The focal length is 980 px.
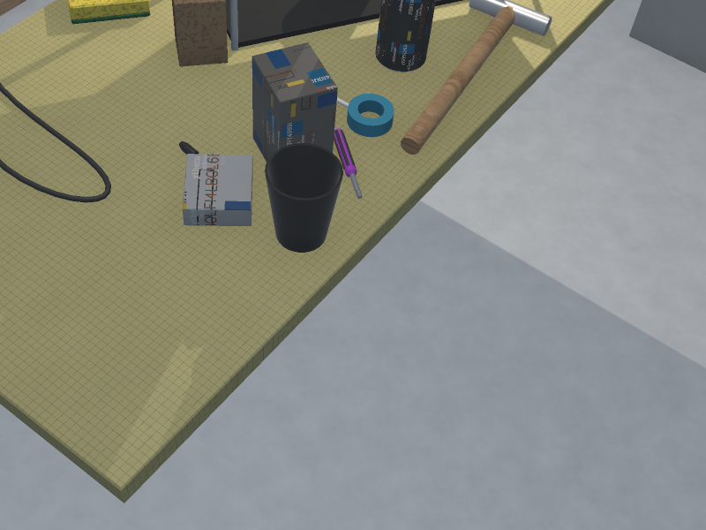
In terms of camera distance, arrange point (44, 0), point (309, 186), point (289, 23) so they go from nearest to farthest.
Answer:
point (309, 186) < point (289, 23) < point (44, 0)

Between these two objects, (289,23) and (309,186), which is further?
(289,23)

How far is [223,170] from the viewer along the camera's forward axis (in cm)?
108.8

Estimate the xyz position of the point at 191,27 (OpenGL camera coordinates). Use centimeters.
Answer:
(-19.6, 28.6, -118.5)

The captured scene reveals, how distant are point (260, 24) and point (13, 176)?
0.384 metres

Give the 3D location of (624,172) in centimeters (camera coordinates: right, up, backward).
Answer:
(65.8, 22.4, -237.8)

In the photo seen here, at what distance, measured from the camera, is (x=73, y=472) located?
1.798m

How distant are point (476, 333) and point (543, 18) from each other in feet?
2.913

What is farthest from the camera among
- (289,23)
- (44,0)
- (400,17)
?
(44,0)

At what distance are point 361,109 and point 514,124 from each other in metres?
1.328

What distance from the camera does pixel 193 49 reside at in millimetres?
1212

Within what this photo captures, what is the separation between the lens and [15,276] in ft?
3.326

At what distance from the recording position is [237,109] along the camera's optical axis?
3.901 ft

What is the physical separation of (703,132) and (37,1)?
1774mm

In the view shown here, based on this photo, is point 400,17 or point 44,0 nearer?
point 400,17

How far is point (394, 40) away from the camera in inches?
47.68

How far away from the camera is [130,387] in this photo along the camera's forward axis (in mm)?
943

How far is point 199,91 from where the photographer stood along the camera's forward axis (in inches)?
47.41

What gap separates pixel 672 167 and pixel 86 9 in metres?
1.609

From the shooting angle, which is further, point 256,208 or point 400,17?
point 400,17

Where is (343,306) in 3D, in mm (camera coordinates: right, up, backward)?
(-20, -87, -2073)

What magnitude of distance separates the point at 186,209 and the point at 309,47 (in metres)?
0.224

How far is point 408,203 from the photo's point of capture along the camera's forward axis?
1128 mm
